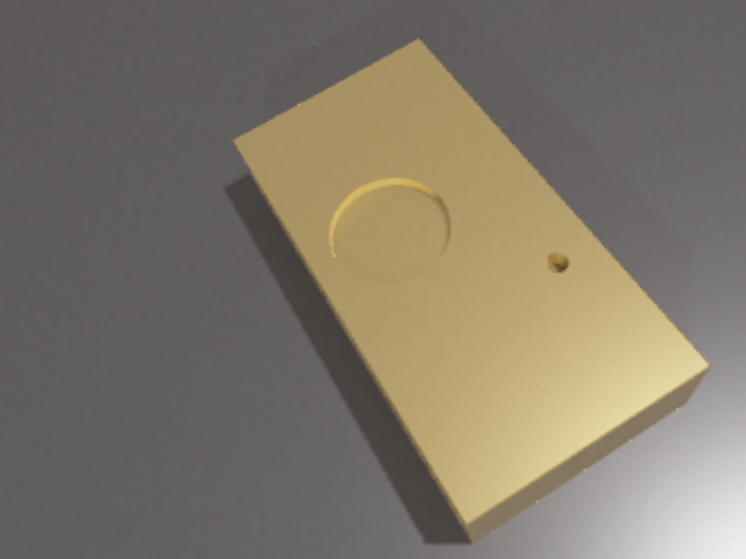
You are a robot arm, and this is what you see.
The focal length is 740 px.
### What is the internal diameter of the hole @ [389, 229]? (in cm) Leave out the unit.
4

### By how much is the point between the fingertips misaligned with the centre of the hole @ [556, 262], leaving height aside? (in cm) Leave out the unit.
11

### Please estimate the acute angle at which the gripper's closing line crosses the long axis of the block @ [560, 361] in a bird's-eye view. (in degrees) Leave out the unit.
61

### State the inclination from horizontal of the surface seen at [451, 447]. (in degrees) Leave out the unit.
0

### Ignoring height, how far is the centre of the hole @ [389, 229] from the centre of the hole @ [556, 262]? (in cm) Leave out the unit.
6

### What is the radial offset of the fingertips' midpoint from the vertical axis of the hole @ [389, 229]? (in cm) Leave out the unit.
13

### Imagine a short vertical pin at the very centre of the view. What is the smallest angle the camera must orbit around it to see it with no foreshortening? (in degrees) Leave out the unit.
62

